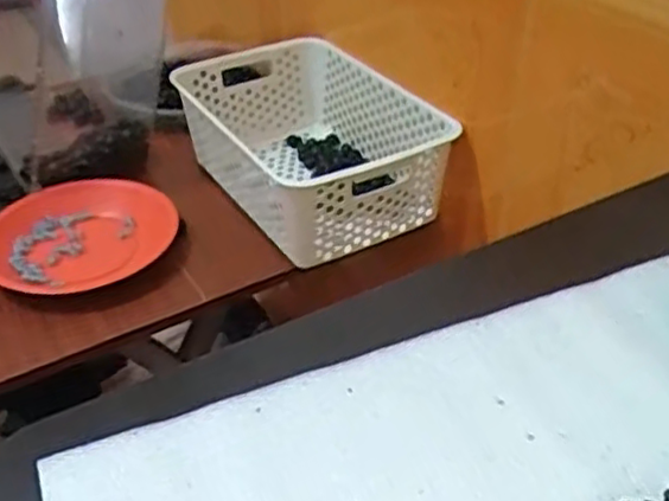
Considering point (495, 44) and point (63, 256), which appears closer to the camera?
point (495, 44)

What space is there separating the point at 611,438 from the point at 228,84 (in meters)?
0.783

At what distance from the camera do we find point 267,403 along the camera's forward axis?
1.175 feet

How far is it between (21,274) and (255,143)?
0.373m

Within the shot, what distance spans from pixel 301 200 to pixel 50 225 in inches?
12.09

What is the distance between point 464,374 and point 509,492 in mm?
64

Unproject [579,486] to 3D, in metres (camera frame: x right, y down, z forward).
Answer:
(0.100, 0.097, 0.321)

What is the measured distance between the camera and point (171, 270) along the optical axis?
0.792 m

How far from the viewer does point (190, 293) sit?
0.777 meters

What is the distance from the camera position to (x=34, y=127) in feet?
3.665

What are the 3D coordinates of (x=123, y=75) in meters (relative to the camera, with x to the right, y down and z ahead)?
(-0.330, -0.275, 1.223)

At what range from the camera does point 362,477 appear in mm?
323

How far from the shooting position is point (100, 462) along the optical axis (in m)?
0.335

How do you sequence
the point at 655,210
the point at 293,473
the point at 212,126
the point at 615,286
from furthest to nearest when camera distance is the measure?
1. the point at 212,126
2. the point at 655,210
3. the point at 615,286
4. the point at 293,473

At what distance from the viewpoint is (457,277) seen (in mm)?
494

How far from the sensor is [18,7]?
2.641 metres

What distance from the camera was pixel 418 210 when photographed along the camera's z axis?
32.97 inches

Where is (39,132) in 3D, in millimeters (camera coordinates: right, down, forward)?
(-423, -170, 1121)

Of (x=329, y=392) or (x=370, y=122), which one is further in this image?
(x=370, y=122)

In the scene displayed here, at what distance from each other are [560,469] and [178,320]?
0.501 metres

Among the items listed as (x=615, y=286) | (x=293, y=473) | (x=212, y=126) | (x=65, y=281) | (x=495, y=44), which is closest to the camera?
(x=293, y=473)

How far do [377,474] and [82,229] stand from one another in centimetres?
63.1

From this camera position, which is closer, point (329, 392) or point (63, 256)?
point (329, 392)
